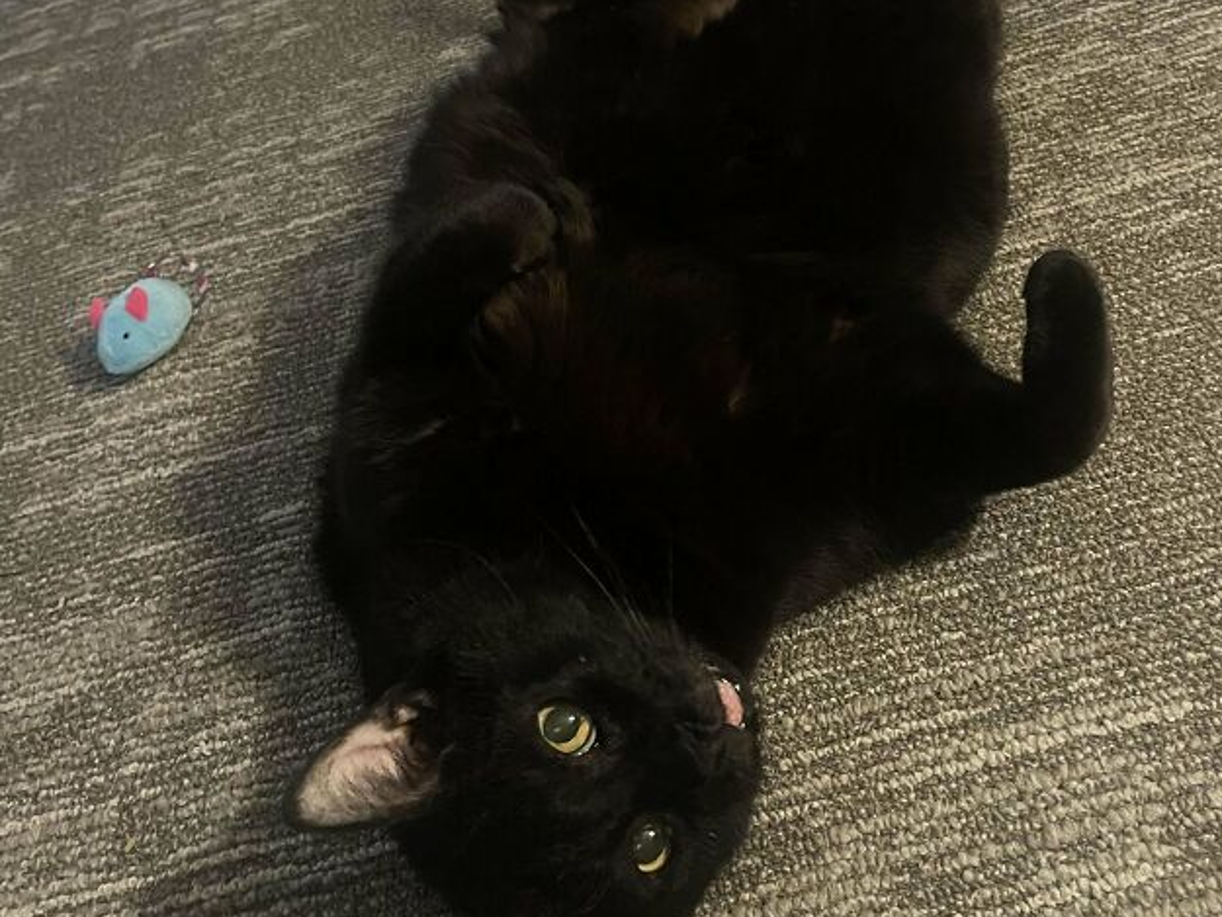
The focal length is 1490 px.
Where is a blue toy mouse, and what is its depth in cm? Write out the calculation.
Position in the image: (143, 321)
Opposite edges: (98, 356), (202, 274)
Span in pixels = √((202 - 98)² + (356 - 274)²) = 132 px
Physical span ≈ 5.5 cm
Distance = focal length · physical span / span in pixels = 1490 · 5.5 / 132 = 62.1 cm
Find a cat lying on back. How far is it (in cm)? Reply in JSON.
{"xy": [673, 368], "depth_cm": 49.1}
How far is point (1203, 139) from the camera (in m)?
0.582
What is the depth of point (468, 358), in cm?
48.7
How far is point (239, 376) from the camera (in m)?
0.613
